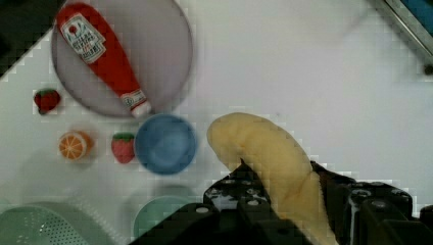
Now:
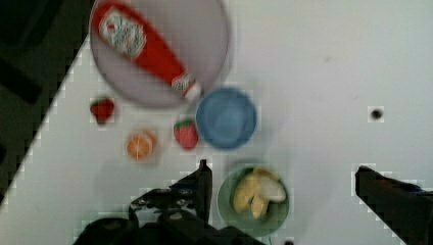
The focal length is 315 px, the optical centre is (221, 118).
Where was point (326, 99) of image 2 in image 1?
[383, 94]
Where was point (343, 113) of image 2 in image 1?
[397, 113]
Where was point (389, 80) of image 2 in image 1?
out of view
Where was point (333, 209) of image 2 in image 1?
hidden
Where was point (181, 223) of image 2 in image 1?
on the gripper
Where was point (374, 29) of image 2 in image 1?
out of view
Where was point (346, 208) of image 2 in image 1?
hidden
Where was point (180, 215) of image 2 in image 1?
on the gripper
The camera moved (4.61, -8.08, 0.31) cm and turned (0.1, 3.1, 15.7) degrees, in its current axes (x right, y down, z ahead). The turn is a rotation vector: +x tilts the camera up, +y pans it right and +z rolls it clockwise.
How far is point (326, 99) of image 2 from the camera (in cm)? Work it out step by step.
In image 1: (383, 94)
Lens distortion: small
Without the rotation = (383, 94) rotated by (-0.1, -3.1, -15.7) degrees = (350, 56)
Disparity in y = 56 − 99 = -43 px
Pixels from centre = 56 − 118 = -62 px
Depth = (focal length × move down − pixels from centre × move ahead) / disparity = (315 × (-8.08) − (-62) × 0.31) / (-43) = (-2545.2 − (-19.22)) / (-43) = -2525.98 / (-43) = 58.7 cm
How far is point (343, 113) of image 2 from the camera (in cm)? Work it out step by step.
In image 1: (397, 113)
Lens distortion: small
Without the rotation = (397, 113) rotated by (-0.1, -3.1, -15.7) degrees = (368, 70)
Disparity in y = 70 − 113 = -43 px
Pixels from centre = 70 − 118 = -48 px
Depth = (focal length × move down − pixels from centre × move ahead) / disparity = (315 × (-8.08) − (-48) × 0.31) / (-43) = (-2545.2 − (-14.88)) / (-43) = -2530.32 / (-43) = 58.8 cm
